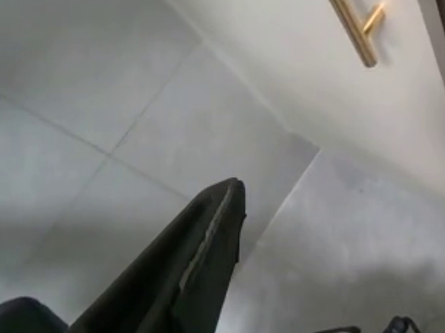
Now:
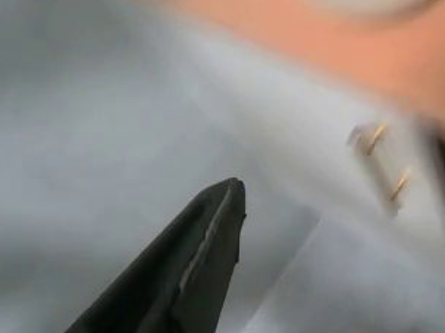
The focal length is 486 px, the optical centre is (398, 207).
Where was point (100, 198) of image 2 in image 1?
[19, 94]
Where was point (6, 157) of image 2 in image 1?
out of view
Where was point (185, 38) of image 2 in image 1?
out of view
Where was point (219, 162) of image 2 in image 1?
[178, 61]
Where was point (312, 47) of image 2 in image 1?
out of view
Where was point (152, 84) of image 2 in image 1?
out of view
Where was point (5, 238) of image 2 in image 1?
out of view
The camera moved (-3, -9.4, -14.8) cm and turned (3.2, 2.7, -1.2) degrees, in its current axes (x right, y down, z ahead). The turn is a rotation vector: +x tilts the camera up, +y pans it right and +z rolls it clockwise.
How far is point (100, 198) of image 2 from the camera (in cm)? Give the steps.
In image 1: (19, 94)
Lens distortion: too large to triangulate
Depth ≈ 66.8 cm
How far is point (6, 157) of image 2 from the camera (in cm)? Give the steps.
In image 1: out of view, so can't triangulate
Depth ≈ 55.5 cm
